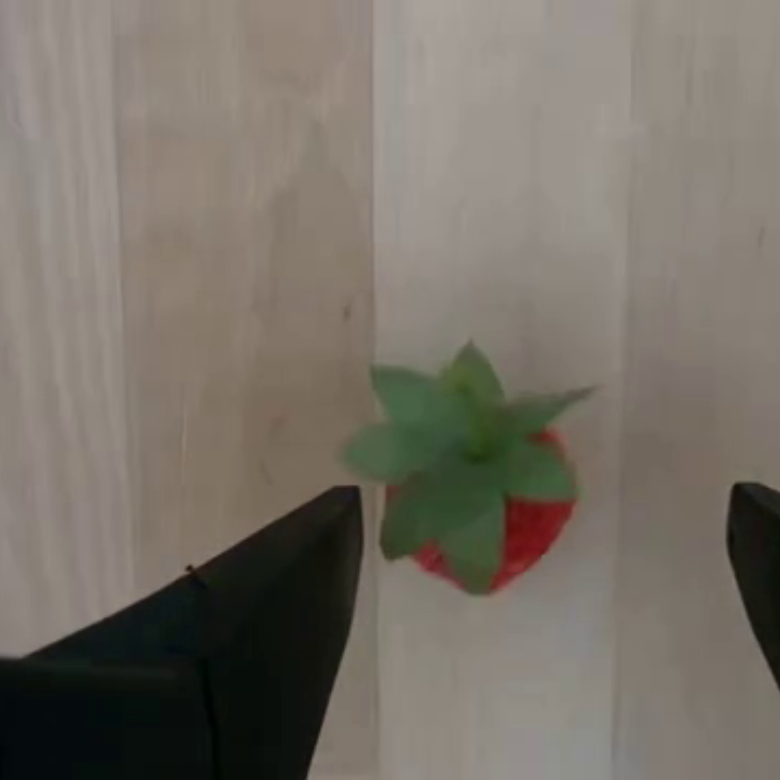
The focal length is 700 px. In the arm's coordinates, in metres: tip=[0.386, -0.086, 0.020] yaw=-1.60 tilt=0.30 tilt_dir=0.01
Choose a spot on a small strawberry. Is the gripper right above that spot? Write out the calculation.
Small strawberry: at (473, 488)
Going straight down, the gripper lands at: (541, 509)
Offset right in the image ~ -0.010 m
Offset up in the image ~ 0.004 m
Image right, in the arm's axes = (cos(yaw), sin(yaw)) = (cos(-1.60), sin(-1.60)) = (-0.029, -1.000)
Image up, in the arm's axes = (-sin(yaw), cos(yaw)) = (1.000, -0.029)
Move = offset right * image right + offset up * image up = -0.010 * (-0.029, -1.000) + 0.004 * (1.000, -0.029) = (0.004, 0.010) m
Goal = tip + move = (0.386, -0.086) + (0.004, 0.010) = (0.390, -0.076) m
Length of the move = sqrt(0.004**2 + 0.010**2) = 0.011 m
Lined up (within 0.02 m)? 0.011 < 0.02, so yes
